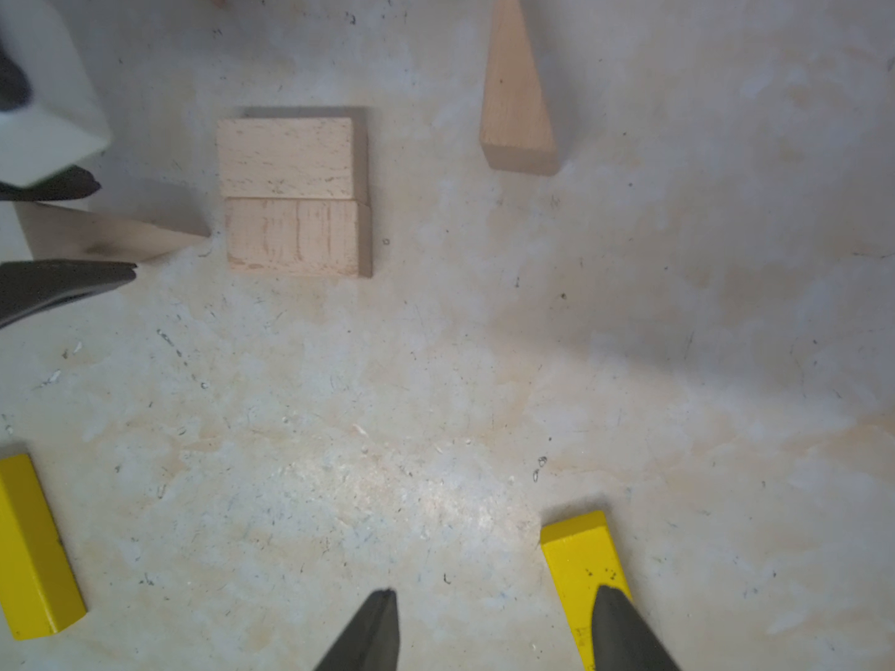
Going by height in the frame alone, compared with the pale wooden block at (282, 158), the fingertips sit lower.
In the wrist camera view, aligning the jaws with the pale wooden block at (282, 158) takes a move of 3.5in to the left and 3.0in up.
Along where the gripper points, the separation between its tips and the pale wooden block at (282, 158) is 4.6in.
